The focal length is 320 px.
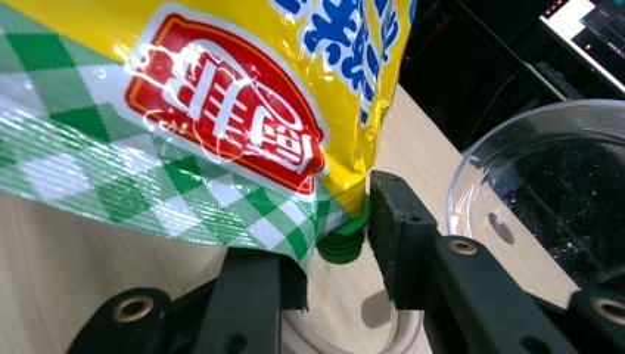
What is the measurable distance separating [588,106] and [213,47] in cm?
12.9

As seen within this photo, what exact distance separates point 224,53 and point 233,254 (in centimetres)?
4.2

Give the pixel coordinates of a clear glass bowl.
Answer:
(544, 183)

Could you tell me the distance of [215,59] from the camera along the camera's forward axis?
0.200 feet

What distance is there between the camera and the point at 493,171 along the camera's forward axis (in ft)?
0.461

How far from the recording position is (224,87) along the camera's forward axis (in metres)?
0.063

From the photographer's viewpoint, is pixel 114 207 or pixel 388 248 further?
pixel 388 248

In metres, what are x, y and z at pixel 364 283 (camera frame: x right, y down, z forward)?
(0.040, 0.081, 0.243)

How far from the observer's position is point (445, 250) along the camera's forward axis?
7.1 centimetres

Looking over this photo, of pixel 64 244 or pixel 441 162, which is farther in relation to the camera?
pixel 441 162

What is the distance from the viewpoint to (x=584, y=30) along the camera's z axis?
4.366ft

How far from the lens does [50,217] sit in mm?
157

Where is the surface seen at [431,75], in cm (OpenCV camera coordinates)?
(71.4, -60.3, 191.2)

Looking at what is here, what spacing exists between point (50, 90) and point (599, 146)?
0.161 m

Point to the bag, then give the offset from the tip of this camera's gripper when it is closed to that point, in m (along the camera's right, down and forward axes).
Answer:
(221,95), offset (-0.026, -0.022, -0.050)

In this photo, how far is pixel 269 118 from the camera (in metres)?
0.069

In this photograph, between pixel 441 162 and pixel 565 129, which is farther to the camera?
pixel 441 162

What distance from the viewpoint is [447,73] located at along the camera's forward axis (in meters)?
1.838

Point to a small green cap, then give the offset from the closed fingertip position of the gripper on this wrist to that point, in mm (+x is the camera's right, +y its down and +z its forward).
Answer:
(342, 247), offset (1, 16, -11)
